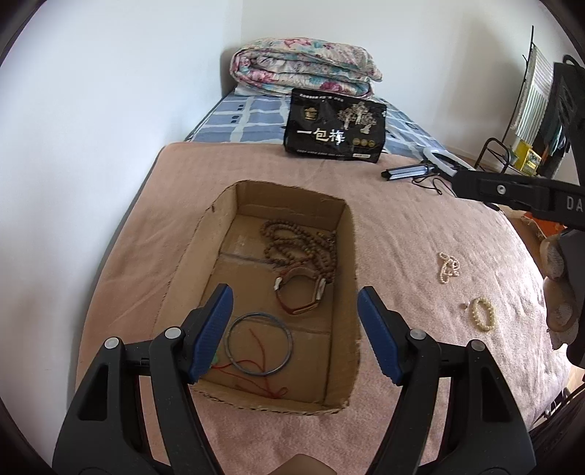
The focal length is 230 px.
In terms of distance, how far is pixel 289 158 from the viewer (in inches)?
19.04

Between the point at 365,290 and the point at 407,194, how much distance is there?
41.7cm

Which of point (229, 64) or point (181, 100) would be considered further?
point (229, 64)

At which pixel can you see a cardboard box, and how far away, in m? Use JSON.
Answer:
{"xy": [351, 234], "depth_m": 0.260}

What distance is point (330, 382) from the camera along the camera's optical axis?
184 millimetres

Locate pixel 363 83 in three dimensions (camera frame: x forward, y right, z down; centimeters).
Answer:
(92.1, 35.8, -74.4)

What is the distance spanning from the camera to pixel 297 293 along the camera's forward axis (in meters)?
0.259

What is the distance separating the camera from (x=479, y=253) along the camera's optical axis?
13.41 inches

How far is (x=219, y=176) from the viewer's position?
16.25 inches

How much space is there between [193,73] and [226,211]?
573 millimetres

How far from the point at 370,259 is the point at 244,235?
0.183 meters

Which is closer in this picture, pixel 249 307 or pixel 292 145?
pixel 249 307

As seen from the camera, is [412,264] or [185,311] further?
[412,264]

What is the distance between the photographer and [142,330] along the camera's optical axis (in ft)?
0.654

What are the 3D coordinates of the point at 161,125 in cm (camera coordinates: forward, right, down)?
(42.7, -31.3, -24.9)

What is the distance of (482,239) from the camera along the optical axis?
372mm

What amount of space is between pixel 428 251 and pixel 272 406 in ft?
1.094

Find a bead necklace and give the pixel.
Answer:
(300,243)

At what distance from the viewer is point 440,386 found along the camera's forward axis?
180mm
